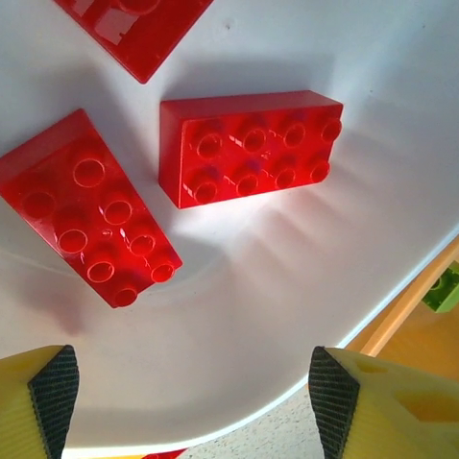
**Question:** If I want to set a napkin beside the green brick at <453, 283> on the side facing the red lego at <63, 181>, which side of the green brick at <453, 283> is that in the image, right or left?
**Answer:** left

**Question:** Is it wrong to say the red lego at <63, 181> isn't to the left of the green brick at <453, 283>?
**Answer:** yes

